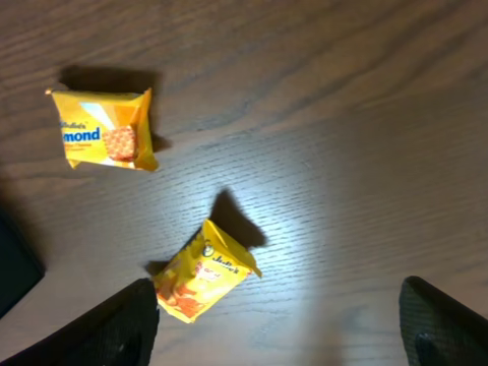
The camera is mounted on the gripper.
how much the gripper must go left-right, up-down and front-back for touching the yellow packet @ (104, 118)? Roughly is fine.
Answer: 4 inches left / 1 inch up / 6 inches forward
